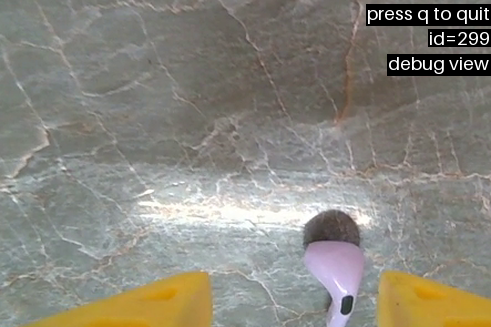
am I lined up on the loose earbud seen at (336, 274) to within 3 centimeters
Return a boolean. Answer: True
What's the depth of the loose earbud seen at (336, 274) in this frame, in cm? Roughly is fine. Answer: Roughly 11 centimeters.
